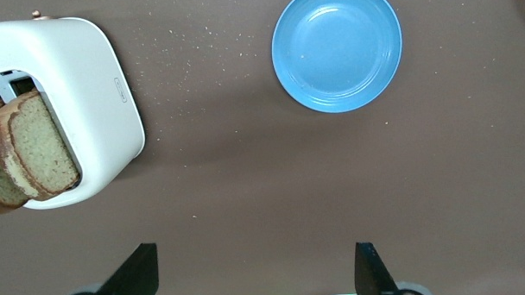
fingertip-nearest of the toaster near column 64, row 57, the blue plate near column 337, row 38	the toaster
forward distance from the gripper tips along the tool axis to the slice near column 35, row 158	17.5 centimeters
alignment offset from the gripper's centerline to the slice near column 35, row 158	left: 23.8 centimeters / up: 1.2 centimeters
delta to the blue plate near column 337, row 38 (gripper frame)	right: 9.9 centimeters / up: 16.2 centimeters / forward: 36.8 centimeters
